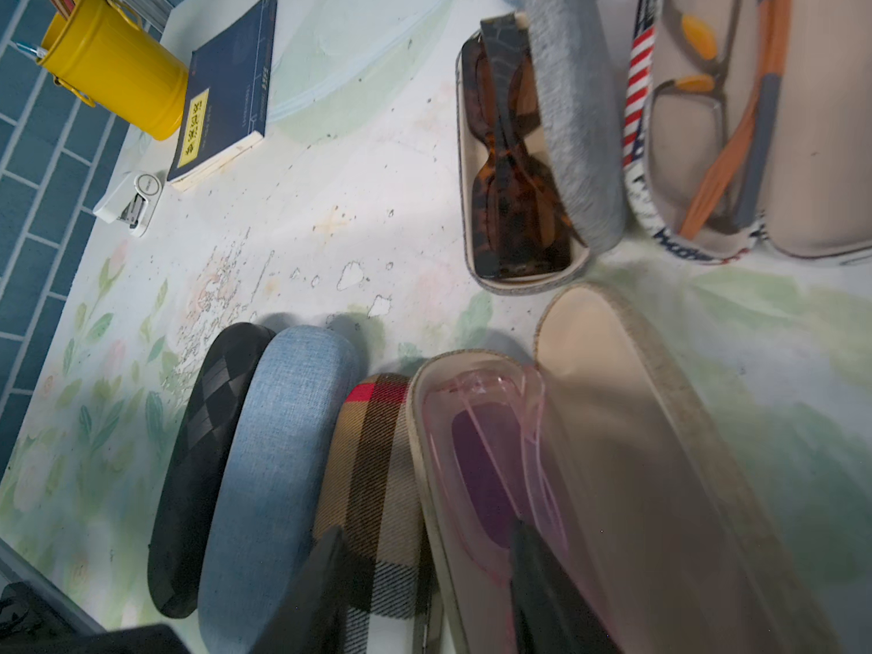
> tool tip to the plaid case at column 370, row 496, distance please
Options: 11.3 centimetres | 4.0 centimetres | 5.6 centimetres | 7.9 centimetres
7.9 centimetres
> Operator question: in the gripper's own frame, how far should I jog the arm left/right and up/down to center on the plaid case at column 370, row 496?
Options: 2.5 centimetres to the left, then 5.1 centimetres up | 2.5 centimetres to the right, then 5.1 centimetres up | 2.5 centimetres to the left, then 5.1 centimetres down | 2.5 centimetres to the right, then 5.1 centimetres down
2.5 centimetres to the left, then 5.1 centimetres down
